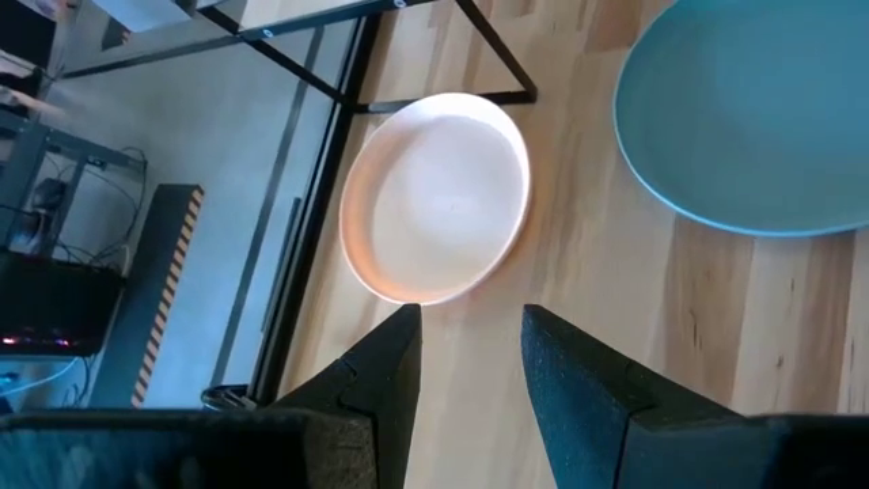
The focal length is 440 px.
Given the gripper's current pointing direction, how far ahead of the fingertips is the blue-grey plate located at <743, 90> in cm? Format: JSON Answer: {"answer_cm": 20}
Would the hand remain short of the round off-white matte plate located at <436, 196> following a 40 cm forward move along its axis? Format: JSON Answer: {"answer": false}
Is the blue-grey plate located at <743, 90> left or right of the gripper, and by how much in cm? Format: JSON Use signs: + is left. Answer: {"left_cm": -19}
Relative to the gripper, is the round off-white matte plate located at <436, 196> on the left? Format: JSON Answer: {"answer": true}
